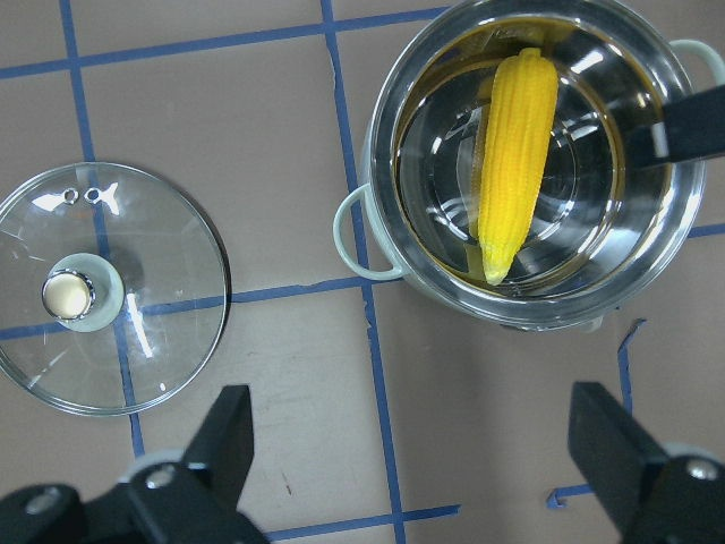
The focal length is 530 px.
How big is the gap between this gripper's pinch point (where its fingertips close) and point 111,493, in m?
0.084

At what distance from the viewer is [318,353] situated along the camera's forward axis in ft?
1.664

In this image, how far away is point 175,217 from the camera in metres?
0.495

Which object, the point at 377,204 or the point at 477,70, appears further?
the point at 477,70

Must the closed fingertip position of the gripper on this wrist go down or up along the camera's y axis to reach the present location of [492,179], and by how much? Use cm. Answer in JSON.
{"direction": "up", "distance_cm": 11.2}

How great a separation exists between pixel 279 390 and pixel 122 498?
0.422m

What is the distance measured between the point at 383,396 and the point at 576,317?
20.7 centimetres

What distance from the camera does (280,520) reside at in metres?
0.516

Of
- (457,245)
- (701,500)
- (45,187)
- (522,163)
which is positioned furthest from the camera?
(45,187)

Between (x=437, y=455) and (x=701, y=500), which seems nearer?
(x=701, y=500)

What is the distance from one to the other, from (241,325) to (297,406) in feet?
0.308

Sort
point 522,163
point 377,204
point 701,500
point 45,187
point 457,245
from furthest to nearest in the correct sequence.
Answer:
point 45,187 → point 457,245 → point 522,163 → point 377,204 → point 701,500

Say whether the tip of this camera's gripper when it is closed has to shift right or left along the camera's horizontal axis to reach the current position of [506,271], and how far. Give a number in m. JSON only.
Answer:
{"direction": "right", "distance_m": 0.101}

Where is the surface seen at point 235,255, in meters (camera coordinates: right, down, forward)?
(-0.129, -0.014, 0.500)

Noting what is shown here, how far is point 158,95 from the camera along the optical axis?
0.489 metres

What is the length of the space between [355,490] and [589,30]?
44.4 cm

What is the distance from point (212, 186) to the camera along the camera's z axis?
0.496m

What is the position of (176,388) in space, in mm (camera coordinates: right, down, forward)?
(-186, 112, 504)

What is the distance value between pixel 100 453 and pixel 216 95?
35.8 cm

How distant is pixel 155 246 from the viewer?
497 millimetres

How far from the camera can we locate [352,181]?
0.498 metres

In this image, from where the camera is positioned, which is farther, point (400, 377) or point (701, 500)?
point (400, 377)

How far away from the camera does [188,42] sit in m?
0.487

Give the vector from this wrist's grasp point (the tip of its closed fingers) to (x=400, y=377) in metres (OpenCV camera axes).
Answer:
(0.016, 0.065, 0.351)

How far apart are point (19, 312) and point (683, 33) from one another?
679mm

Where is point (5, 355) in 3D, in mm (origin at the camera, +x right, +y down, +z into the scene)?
(-346, 80, 497)

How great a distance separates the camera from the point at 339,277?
50.3cm
